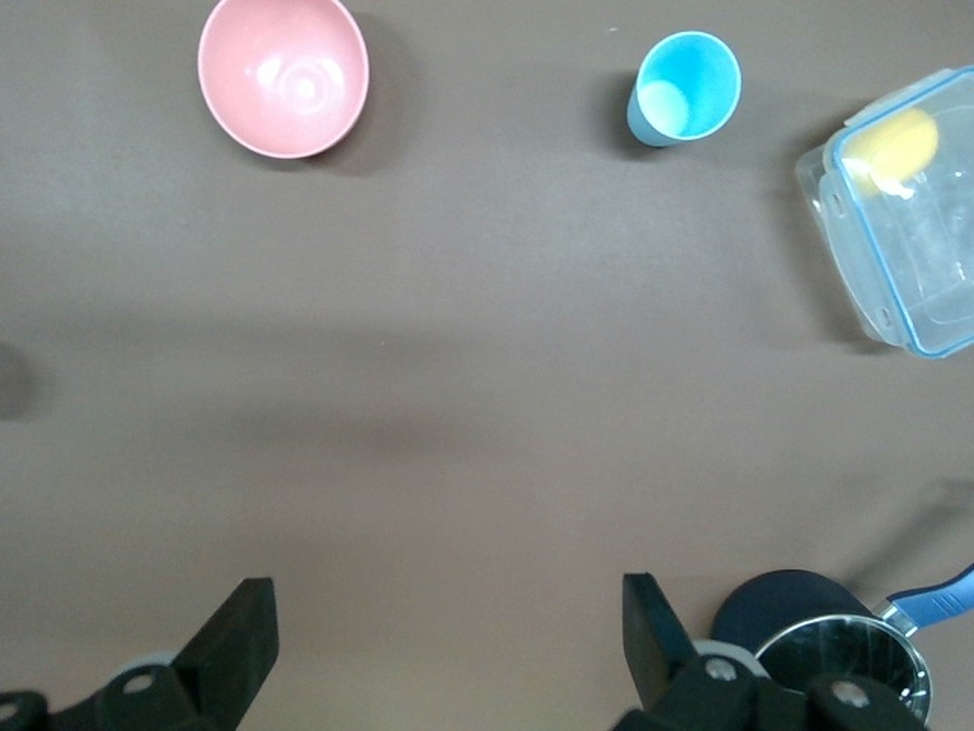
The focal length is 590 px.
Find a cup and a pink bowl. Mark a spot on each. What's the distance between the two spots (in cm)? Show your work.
Cup: pixel (685, 95), depth ≈ 50.5 cm
Pink bowl: pixel (282, 64), depth ≈ 49.4 cm
Gap in the image plane ≈ 34.5 cm
Depth gap = 50.5 - 49.4 = 1.1 cm
Distance = √(gap in the image plane² + depth gap²) = √(34.5² + 1.1²) = 34.5 cm
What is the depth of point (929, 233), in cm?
47.8
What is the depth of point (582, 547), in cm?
59.0
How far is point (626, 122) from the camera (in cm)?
51.9
